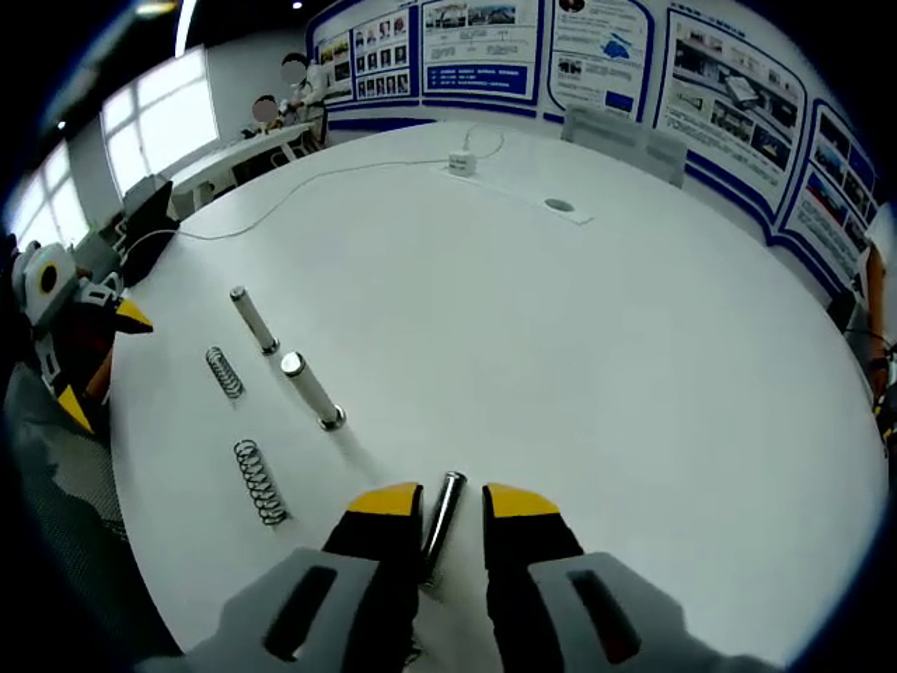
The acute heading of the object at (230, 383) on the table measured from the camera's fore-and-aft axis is 53°.
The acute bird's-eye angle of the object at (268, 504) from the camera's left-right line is 49°.
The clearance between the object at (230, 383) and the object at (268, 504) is 3.8 centimeters.
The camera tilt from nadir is 41°.
